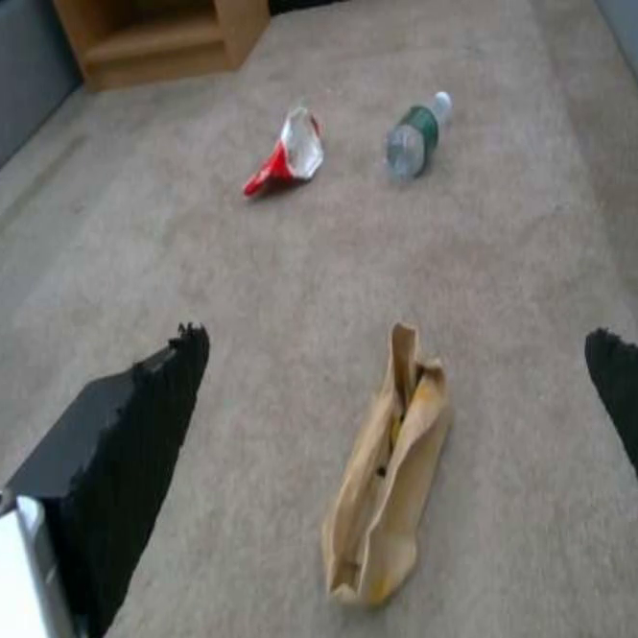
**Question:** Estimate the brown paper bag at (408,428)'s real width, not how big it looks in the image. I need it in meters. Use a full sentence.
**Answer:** Edge to edge, the brown paper bag at (408,428) spans 0.071 m.

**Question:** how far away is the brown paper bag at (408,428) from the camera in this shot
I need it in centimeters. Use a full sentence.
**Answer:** The brown paper bag at (408,428) lies at roughly 36.1 cm from the camera.

